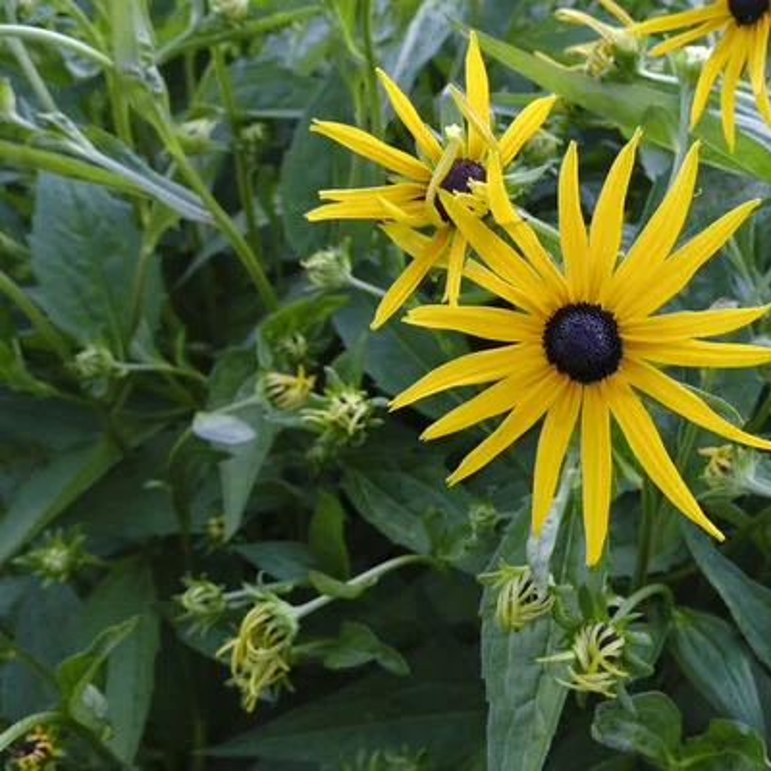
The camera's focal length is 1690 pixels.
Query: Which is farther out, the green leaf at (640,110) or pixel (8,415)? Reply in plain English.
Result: Pixel (8,415) is the farther one.
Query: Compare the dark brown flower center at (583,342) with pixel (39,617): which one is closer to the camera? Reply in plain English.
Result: the dark brown flower center at (583,342)
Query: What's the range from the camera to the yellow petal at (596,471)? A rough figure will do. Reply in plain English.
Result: That's 11 inches.
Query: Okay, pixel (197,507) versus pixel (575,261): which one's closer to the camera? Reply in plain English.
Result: pixel (575,261)
